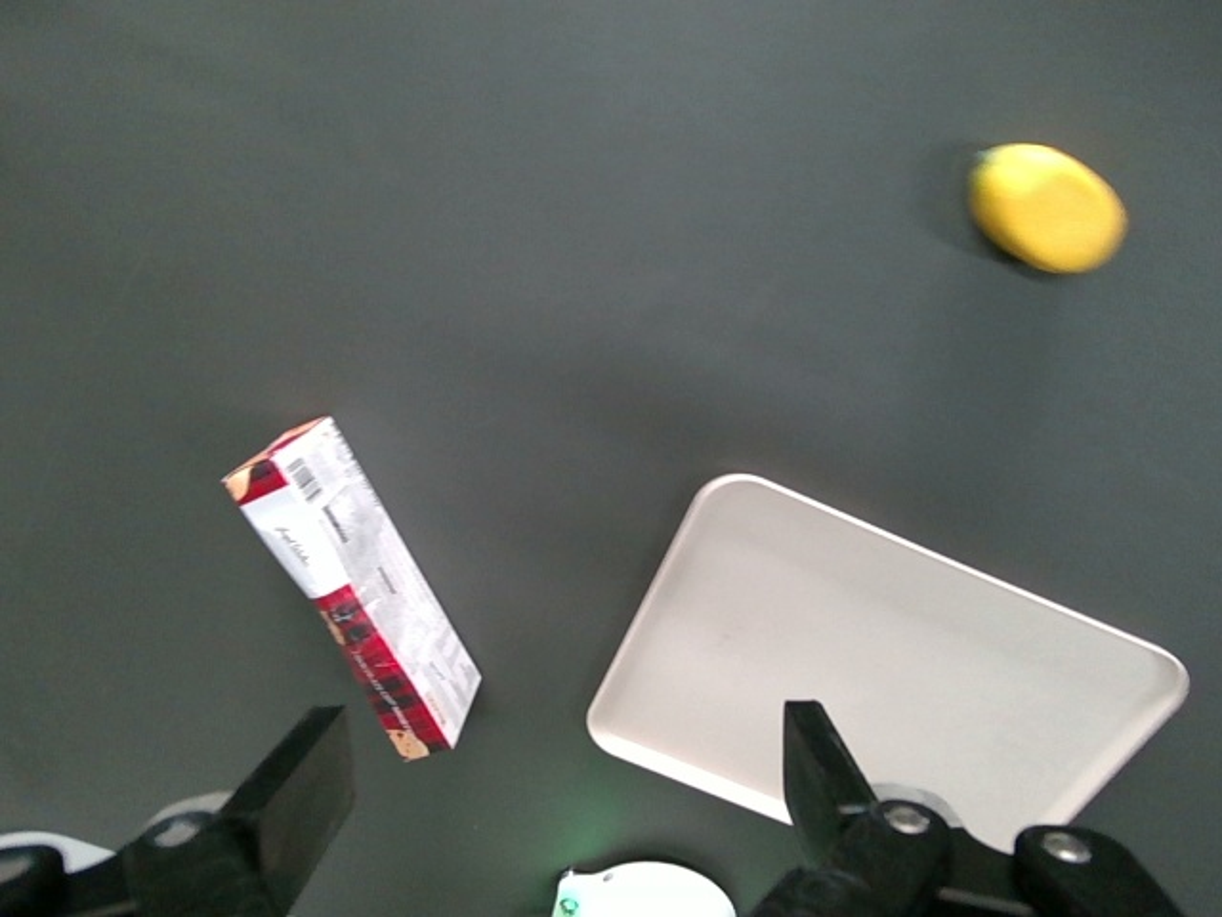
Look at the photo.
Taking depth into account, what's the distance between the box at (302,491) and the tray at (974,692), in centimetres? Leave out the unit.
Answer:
49.6
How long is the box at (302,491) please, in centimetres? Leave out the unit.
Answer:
23.9
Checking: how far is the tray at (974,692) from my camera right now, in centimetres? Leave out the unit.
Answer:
55.0
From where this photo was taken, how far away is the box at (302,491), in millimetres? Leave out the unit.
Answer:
464
